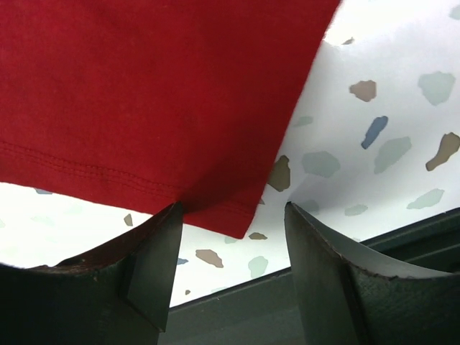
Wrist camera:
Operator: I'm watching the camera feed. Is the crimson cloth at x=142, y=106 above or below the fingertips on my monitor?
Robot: above
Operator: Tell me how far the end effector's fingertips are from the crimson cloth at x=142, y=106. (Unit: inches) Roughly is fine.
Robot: 3 inches
